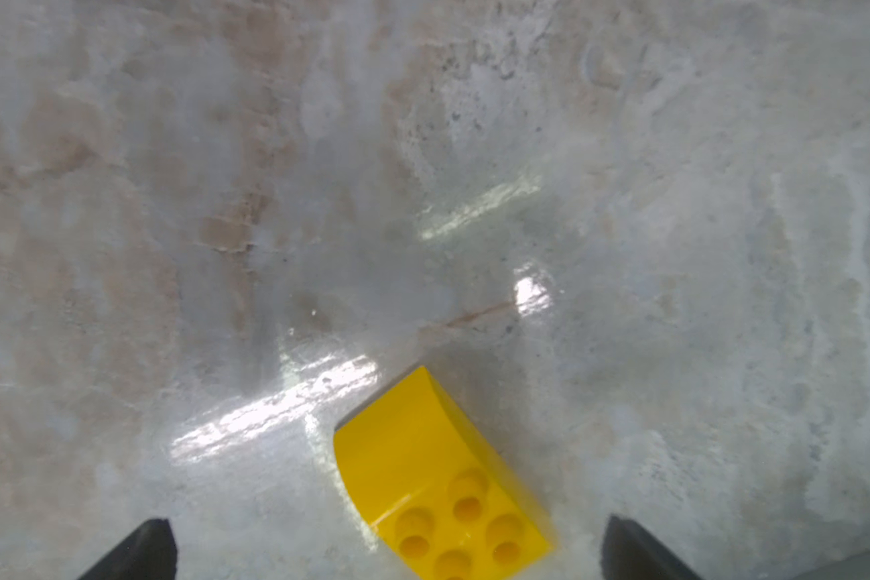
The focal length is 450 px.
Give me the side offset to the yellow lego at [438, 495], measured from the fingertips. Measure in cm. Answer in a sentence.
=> The lateral shift required before the jaws line up with the yellow lego at [438, 495] is 1.2 cm to the right.
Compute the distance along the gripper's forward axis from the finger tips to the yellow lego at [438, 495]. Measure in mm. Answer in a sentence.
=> The forward offset of the yellow lego at [438, 495] from the gripper's fingertips along the gripper's axis is 13 mm.
